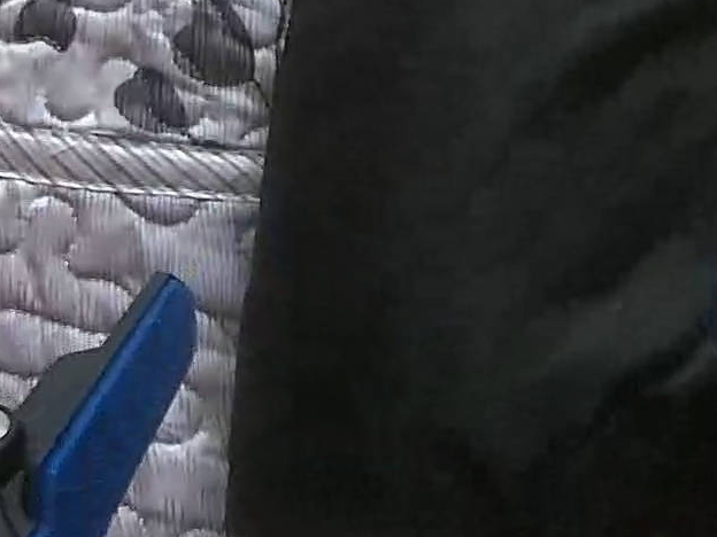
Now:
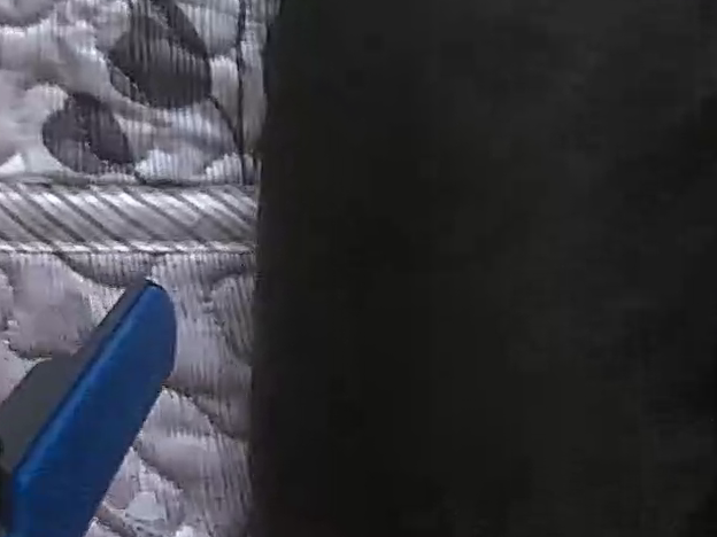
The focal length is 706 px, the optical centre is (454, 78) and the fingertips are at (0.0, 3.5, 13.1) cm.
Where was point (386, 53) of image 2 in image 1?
[368, 58]
